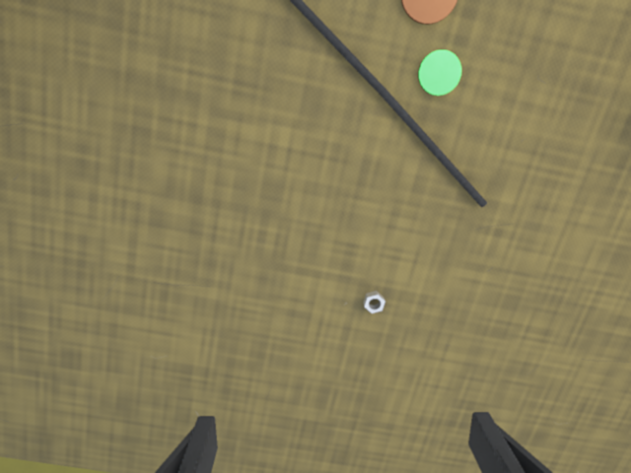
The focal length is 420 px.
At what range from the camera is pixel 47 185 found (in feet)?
0.66

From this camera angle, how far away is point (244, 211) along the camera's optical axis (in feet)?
0.68

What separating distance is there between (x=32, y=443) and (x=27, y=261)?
0.389ft

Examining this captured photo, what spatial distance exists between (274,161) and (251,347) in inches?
4.08

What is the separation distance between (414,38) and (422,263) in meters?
0.11

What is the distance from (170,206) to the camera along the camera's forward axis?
0.20 metres

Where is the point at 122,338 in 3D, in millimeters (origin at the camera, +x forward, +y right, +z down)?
(227, -105, 56)

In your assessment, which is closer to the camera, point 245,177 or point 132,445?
point 245,177

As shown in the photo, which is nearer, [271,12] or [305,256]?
[271,12]

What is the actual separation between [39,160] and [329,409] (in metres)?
0.20

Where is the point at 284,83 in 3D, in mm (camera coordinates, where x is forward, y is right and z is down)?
(188, -14, -69)

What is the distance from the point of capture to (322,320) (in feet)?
0.74

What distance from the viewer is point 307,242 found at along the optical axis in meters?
0.21

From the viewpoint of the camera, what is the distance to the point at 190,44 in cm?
18.3

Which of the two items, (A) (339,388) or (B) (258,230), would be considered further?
(A) (339,388)

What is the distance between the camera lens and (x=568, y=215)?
0.689ft

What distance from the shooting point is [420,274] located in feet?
0.72
